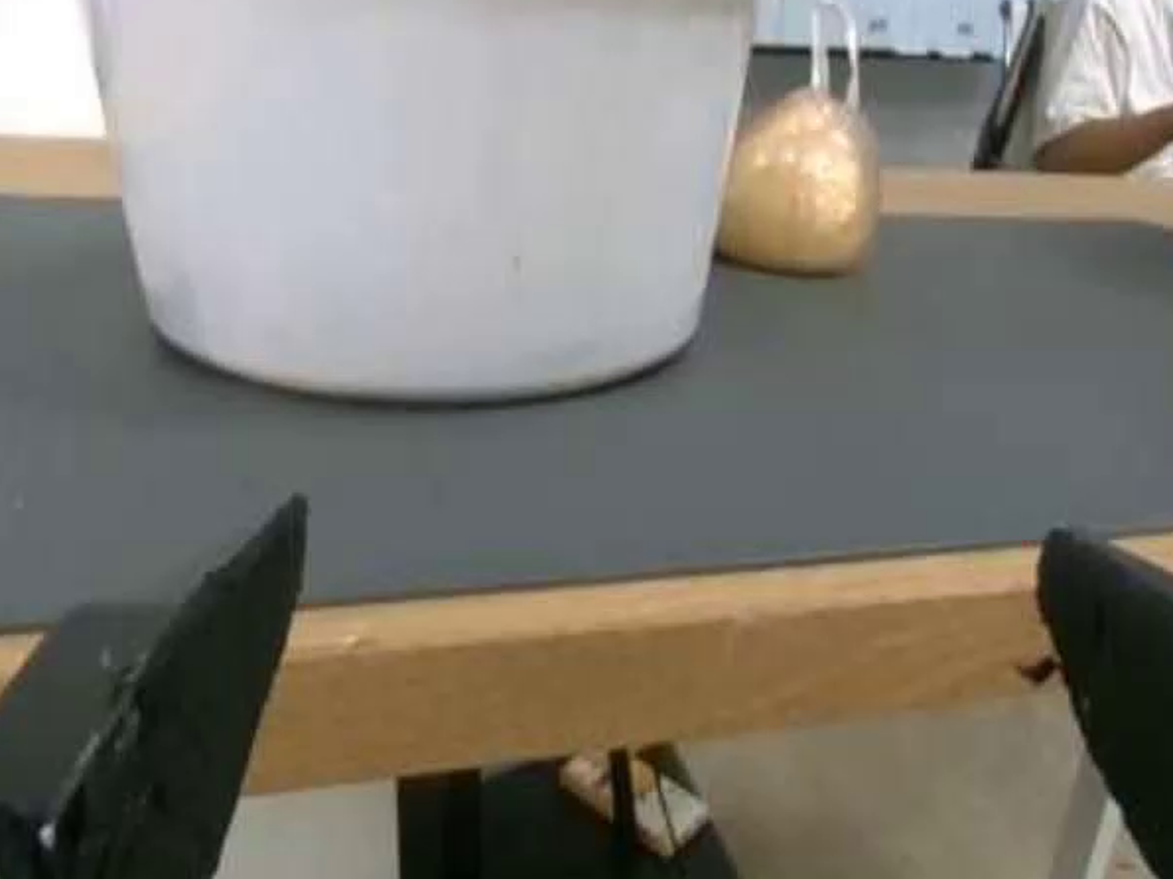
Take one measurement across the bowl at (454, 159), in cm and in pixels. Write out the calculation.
Physical size ≈ 18.5 cm
Opposite edges: (110, 144), (725, 172)
Size in pixels = √((725 - 110)² + (172 - 144)²) = 616 px
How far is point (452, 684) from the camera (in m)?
0.202
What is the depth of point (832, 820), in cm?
146.1
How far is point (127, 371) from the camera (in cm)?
29.6
